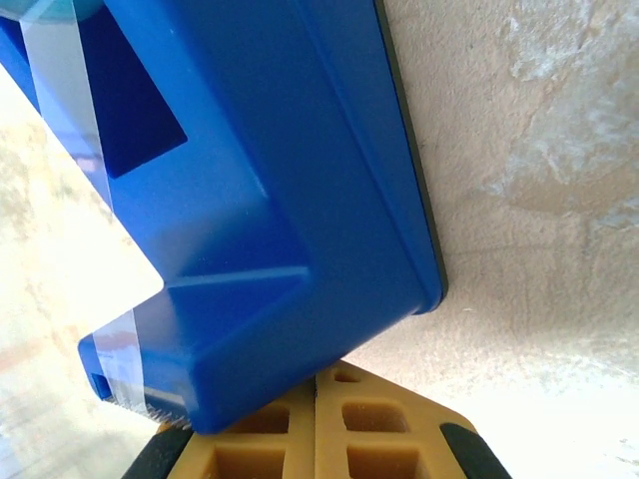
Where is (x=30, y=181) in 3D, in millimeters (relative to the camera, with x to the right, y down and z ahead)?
(-195, -38, 265)

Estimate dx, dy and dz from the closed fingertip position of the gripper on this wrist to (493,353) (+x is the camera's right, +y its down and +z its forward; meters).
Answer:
(0.043, -0.005, 0.004)

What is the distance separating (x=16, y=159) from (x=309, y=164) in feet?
0.965

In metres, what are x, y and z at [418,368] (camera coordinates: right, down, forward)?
(0.029, 0.038, 0.112)

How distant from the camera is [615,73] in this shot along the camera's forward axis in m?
0.070

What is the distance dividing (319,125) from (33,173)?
267 millimetres

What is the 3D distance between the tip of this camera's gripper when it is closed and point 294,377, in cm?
3.1

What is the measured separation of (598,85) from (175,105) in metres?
0.075

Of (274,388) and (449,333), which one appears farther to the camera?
(449,333)

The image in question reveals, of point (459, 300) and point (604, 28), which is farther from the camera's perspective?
point (459, 300)

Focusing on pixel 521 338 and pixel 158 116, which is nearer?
pixel 158 116

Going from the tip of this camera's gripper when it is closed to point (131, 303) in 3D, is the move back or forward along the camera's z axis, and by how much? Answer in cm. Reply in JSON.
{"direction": "forward", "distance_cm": 12.4}

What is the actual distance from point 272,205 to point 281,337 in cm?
2.1

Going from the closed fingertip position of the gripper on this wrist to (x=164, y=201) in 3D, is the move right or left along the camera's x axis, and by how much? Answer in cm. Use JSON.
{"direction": "left", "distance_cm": 3.1}

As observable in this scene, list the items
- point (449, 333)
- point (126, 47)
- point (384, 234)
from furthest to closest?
point (449, 333) → point (384, 234) → point (126, 47)

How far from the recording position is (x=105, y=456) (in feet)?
1.073

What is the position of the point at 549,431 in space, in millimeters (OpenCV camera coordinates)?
(56, 47, 94)

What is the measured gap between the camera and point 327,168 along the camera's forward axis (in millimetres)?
70

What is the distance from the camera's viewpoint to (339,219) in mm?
72

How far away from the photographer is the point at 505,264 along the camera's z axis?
90mm

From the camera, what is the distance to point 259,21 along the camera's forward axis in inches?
2.44

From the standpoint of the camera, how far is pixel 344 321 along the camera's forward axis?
0.238 feet

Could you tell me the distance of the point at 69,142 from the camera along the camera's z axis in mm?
77

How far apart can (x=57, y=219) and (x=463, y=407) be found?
0.262 metres

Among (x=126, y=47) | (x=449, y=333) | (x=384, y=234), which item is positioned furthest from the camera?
(x=449, y=333)

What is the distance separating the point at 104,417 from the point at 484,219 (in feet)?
1.071

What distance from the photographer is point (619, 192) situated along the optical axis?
7.4 centimetres
